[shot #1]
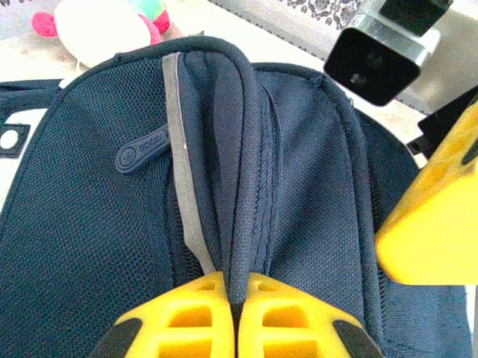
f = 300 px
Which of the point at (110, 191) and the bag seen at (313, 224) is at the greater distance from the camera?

The point at (110, 191).

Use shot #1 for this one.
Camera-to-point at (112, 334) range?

Approximately 5.8 cm.

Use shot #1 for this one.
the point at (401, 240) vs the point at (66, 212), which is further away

The point at (66, 212).

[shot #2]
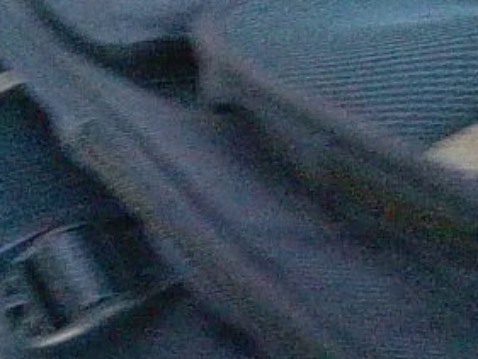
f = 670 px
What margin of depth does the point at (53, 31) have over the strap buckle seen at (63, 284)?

Approximately 3.1 cm.

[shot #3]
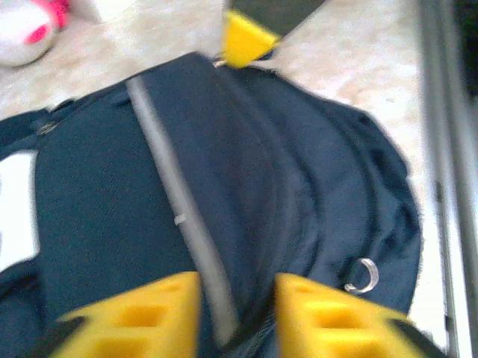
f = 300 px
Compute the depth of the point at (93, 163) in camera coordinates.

Approximately 20.4 cm.

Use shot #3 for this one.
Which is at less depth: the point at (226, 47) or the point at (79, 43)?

The point at (226, 47).

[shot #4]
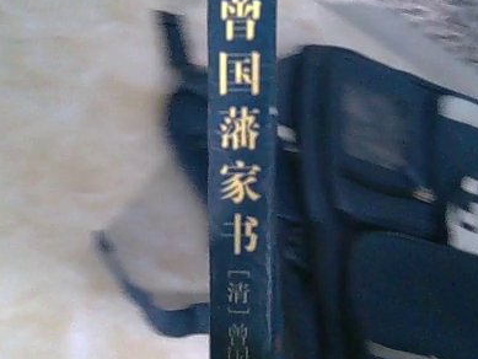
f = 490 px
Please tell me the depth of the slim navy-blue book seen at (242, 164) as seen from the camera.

Approximately 6.9 cm.

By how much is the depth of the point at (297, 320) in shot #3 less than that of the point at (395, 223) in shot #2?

5.8 cm.

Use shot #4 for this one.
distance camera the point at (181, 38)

Approximately 45.4 cm.

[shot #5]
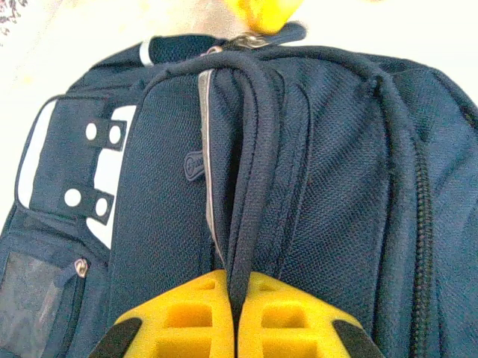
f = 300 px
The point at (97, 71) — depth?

Approximately 29.5 cm.

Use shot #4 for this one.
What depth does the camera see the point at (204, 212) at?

Approximately 37.9 cm.

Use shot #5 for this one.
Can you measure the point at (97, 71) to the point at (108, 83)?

Approximately 3.3 cm.

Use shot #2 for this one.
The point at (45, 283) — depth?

Approximately 18.6 cm.

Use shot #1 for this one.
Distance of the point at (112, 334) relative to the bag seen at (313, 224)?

Approximately 7.3 cm.

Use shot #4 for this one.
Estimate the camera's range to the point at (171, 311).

Approximately 31.3 cm.

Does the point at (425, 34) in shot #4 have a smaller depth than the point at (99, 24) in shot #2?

Nope.

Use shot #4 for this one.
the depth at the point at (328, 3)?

Approximately 60.7 cm.

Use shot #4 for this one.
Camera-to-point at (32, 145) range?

Approximately 33.5 cm.

